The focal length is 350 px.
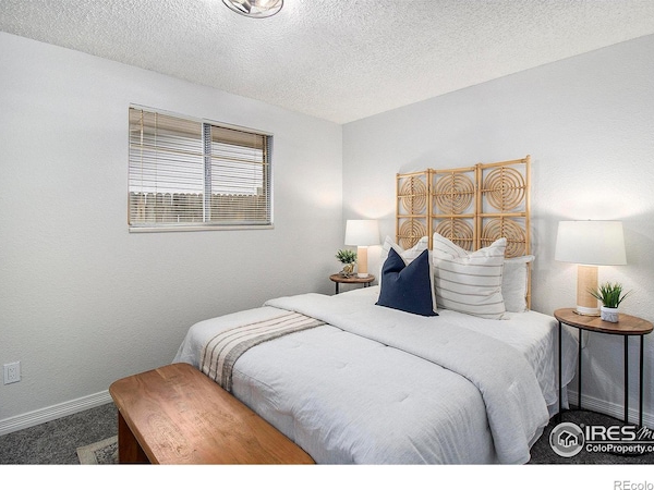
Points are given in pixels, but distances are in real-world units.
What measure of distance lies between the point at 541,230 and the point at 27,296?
138 inches

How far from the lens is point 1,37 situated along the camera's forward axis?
7.04 ft

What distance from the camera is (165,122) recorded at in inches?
111

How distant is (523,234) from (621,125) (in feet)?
2.93

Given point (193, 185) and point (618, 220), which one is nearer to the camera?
point (618, 220)

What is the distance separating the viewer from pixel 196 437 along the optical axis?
1338 mm

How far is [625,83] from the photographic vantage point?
2169 millimetres

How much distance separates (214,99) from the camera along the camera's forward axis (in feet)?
9.94

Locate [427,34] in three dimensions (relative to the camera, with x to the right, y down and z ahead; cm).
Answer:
(61, -128, 212)

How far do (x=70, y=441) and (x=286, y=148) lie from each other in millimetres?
2799

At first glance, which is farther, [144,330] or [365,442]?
[144,330]

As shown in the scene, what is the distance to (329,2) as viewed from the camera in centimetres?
184

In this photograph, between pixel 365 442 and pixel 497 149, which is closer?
pixel 365 442

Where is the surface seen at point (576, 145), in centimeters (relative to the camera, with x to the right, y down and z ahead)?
(171, -68, 237)

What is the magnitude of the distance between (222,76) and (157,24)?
73 centimetres

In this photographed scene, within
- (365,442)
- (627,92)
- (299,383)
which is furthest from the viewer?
(627,92)

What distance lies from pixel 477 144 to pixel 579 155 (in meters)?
0.74

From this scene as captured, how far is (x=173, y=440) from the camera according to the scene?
1329mm

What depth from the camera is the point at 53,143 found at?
7.58 ft

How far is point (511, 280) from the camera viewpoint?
2486mm

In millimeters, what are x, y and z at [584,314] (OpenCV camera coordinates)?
(1628, 437, 2181)

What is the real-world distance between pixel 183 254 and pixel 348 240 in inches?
60.8

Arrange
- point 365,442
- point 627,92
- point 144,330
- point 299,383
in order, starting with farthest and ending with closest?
1. point 144,330
2. point 627,92
3. point 299,383
4. point 365,442
